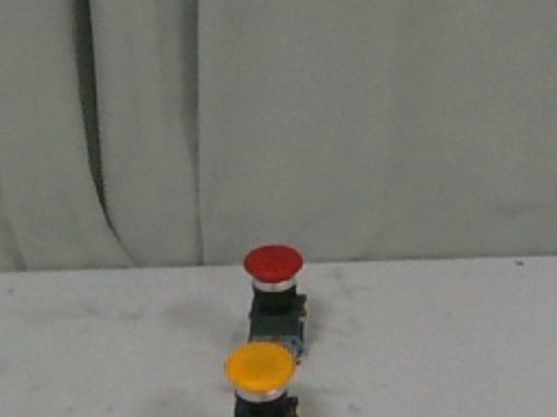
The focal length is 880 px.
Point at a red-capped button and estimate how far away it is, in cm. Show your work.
Location: (273, 266)
Edge pixels: (244, 264), (301, 264)
Span in pixels = 301 - 244 = 57 px
Actual span ≈ 3.7 cm
Depth = focal length × actual span / span in pixels = 880 × 3.7 / 57 = 57.1 cm
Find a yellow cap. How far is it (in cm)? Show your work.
Location: (259, 367)
Edge pixels: (226, 372), (294, 372)
Span in pixels = 294 - 226 = 68 px
Actual span ≈ 3.7 cm
Depth = focal length × actual span / span in pixels = 880 × 3.7 / 68 = 47.9 cm
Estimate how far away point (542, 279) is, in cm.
67.2
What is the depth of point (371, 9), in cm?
56.4
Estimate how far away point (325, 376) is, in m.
0.582
